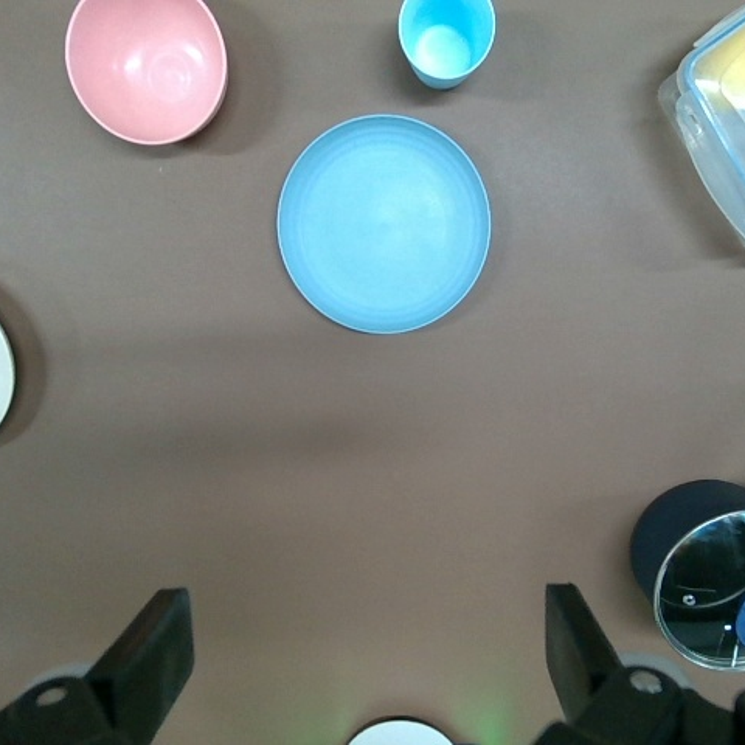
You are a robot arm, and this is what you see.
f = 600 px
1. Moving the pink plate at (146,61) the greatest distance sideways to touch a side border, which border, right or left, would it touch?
right
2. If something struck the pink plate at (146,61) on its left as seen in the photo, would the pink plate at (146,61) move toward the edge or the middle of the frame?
the middle
